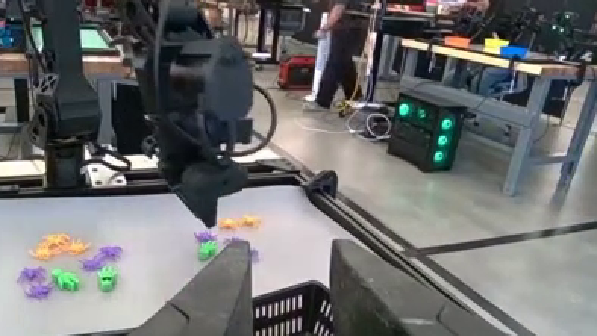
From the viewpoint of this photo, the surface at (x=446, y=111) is 3.520 meters away.
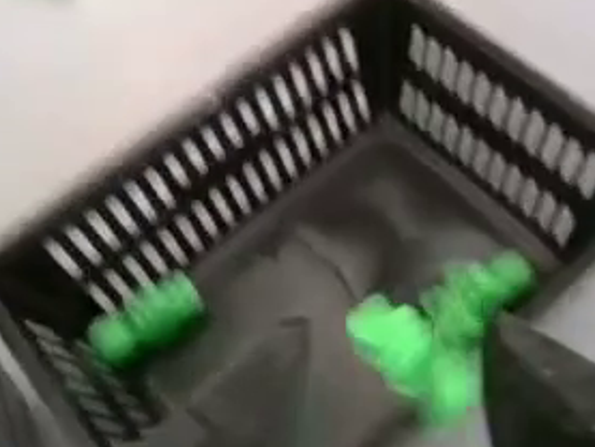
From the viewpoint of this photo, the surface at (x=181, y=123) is 0.207 meters away.
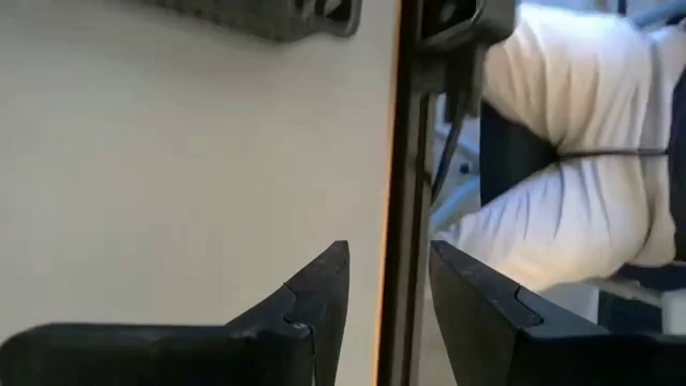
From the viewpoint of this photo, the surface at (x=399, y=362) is 0.222 meters away.
